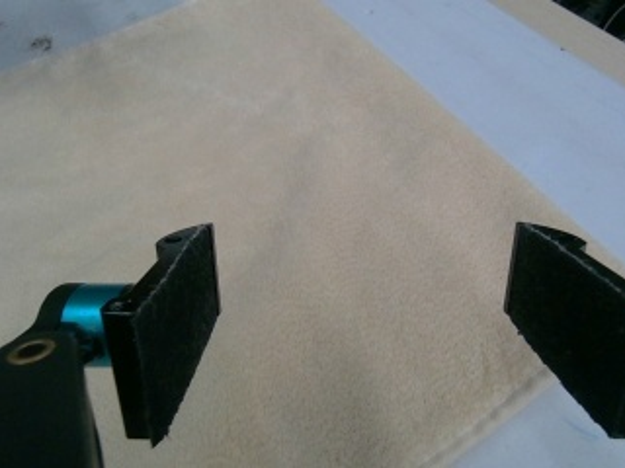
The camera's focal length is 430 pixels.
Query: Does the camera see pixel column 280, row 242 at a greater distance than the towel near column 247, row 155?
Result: nope
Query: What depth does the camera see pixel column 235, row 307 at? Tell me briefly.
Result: About 20.4 cm.
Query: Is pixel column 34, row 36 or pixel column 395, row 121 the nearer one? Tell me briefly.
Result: Pixel column 395, row 121, I think.
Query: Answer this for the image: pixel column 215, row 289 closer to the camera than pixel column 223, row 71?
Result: yep
